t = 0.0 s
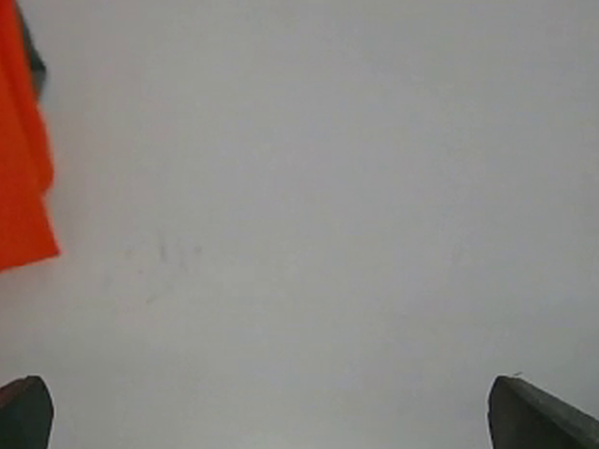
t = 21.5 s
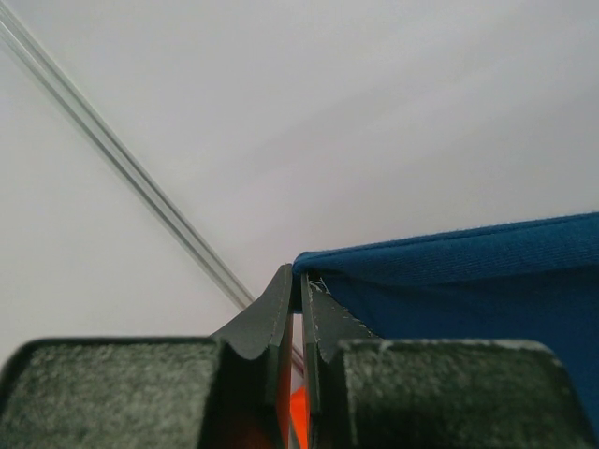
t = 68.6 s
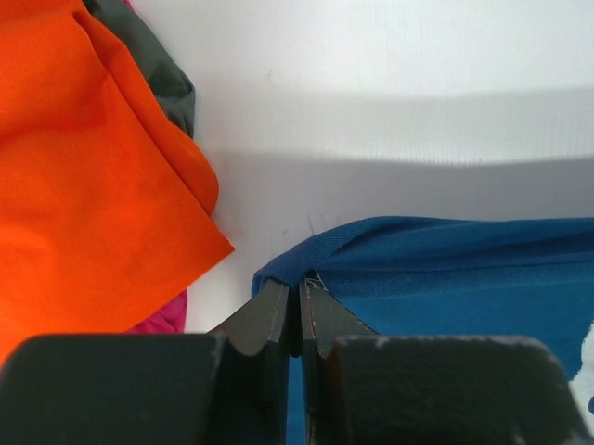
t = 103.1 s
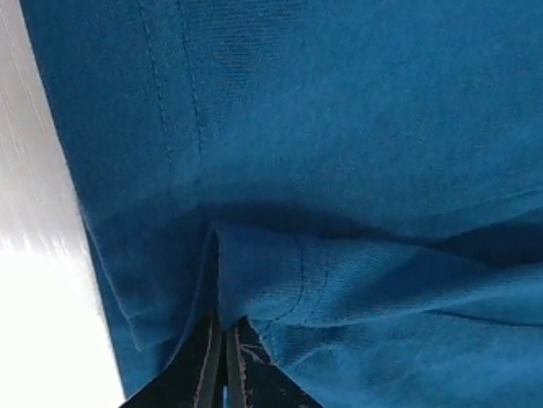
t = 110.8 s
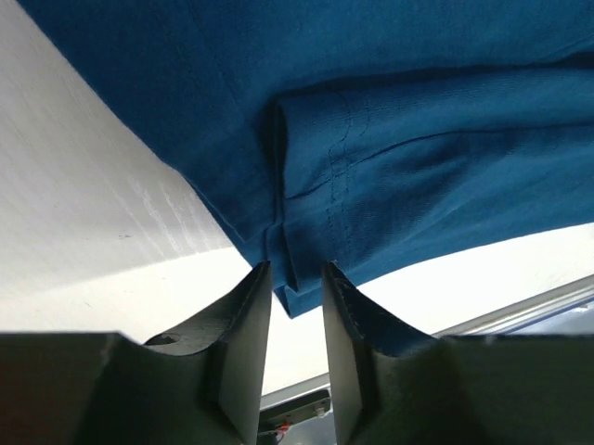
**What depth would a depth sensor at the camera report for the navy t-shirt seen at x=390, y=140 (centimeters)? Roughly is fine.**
approximately 13 cm

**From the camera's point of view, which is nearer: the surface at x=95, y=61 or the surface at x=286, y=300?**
the surface at x=95, y=61

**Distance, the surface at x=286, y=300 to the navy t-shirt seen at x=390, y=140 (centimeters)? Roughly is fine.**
approximately 9 cm

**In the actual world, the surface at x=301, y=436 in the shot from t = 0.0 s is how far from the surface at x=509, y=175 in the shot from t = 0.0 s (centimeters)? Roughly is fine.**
approximately 22 cm

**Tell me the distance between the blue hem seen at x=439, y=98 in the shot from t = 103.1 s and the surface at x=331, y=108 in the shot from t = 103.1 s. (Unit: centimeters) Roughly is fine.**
approximately 3 cm

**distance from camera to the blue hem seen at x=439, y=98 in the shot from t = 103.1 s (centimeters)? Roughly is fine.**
approximately 16 cm

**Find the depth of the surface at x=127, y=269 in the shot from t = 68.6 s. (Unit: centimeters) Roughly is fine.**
approximately 22 cm

